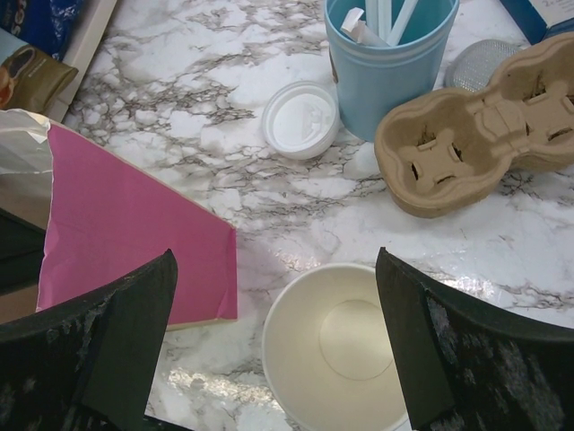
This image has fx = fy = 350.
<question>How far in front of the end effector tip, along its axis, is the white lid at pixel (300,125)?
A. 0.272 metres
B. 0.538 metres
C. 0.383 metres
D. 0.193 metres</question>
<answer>A</answer>
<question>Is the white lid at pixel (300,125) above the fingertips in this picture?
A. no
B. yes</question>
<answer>B</answer>
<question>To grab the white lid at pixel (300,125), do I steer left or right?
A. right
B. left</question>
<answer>A</answer>
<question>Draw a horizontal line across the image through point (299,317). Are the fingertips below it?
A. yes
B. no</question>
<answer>B</answer>
